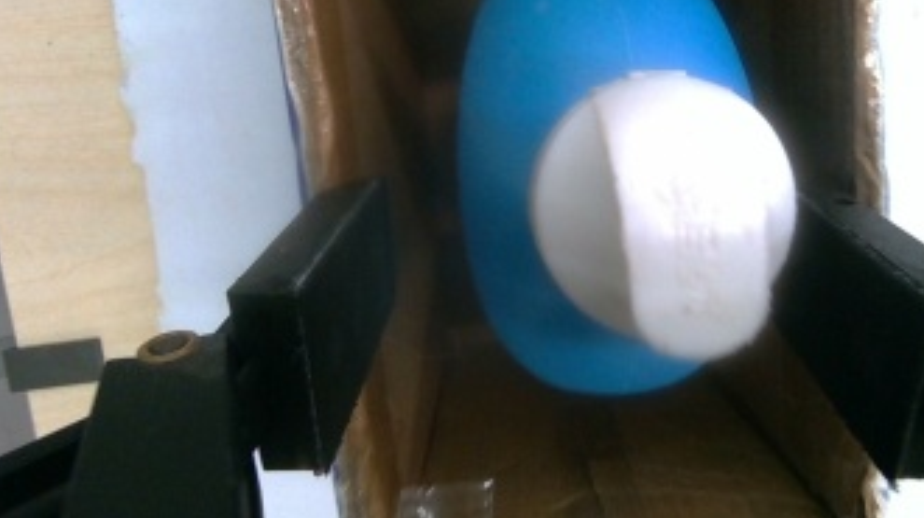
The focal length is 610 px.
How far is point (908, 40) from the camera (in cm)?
26.6
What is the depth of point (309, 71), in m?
0.103
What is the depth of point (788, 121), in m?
0.120
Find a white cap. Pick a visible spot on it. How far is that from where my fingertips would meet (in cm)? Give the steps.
Where the fingertips would meet: at (570, 239), depth ~ 11.4 cm
White cap: at (662, 222), depth ~ 6.7 cm
Ahead = object depth - fingertip depth = 6.7 - 11.4 = -4.7 cm
Right of the fingertips ~ 0.6 cm
Down from the fingertips ~ -0.5 cm
Distance = sqrt(ahead**2 + right**2 + down**2) = sqrt((-4.7)**2 + 0.6**2 + (-0.5)**2) = 4.8 cm
